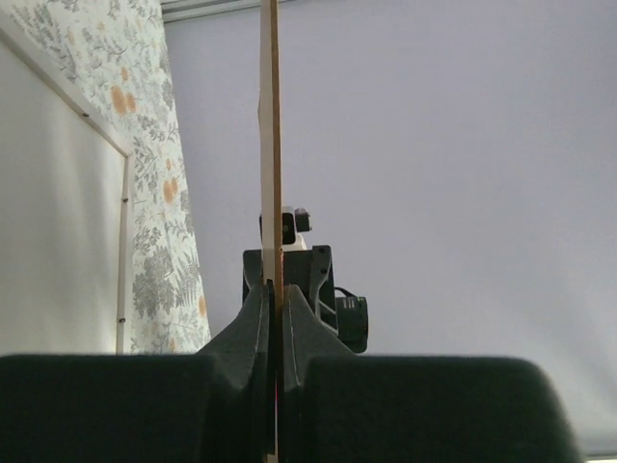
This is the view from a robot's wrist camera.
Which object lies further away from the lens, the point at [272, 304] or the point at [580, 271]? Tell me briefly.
Looks like the point at [580, 271].
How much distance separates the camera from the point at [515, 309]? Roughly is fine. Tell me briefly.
Roughly 884 mm.
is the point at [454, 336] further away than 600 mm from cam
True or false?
True.
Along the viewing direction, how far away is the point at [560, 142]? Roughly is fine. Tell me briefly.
843 mm.
